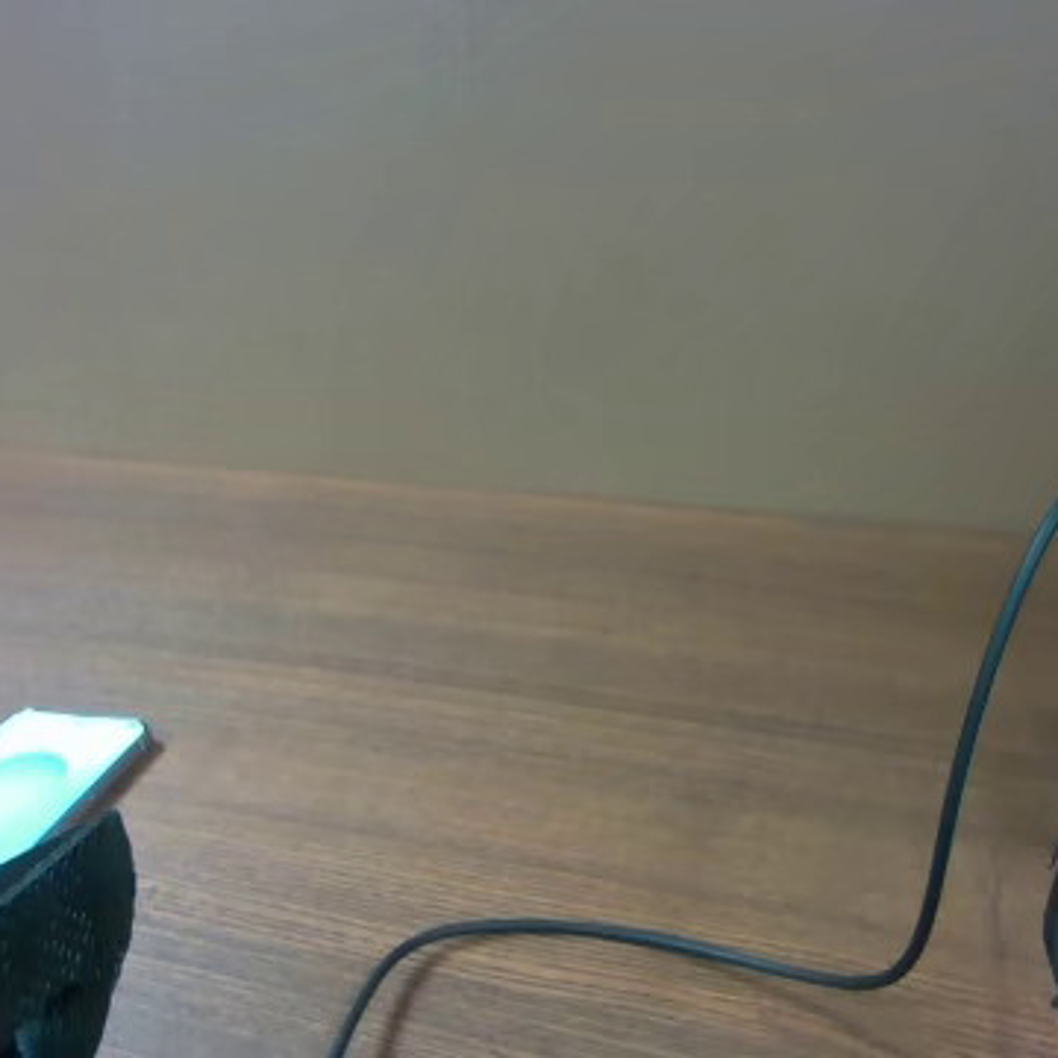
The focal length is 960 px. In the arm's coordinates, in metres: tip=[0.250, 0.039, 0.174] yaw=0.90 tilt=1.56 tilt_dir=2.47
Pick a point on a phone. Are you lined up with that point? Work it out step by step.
Phone: at (19, 789)
Where the gripper would land if lowered vertically: below the picture
Error right in the picture ≈ -0.224 m
Error up in the picture ≈ 0.216 m
Picture right, in the arm's axes = (cos(yaw), sin(yaw)) = (cos(0.90), sin(0.90)) = (0.622, 0.783)
Picture up, in the arm's axes = (-sin(yaw), cos(yaw)) = (-0.783, 0.622)
Move = error right * picture right + error up * picture up = -0.224 * (0.622, 0.783) + 0.216 * (-0.783, 0.622) = (-0.308, -0.041) m
Goal = tip + move = (0.250, 0.039) + (-0.308, -0.041) = (-0.058, -0.002) m
Length of the move = sqrt((-0.308)^2 + (-0.041)^2) = 0.311 m
Lined up (within 0.02 m)? 0.311 >= 0.02, so no
